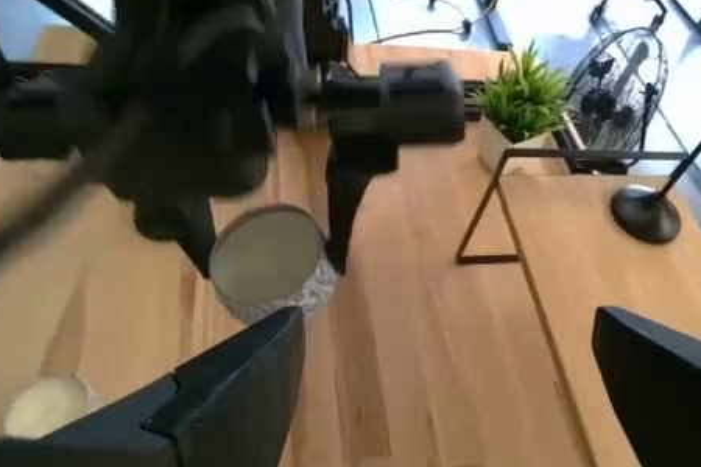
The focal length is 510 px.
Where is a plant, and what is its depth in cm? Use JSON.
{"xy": [521, 98], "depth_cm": 61.7}
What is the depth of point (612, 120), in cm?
176.7
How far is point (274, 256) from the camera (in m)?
0.25
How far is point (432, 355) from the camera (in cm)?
51.9
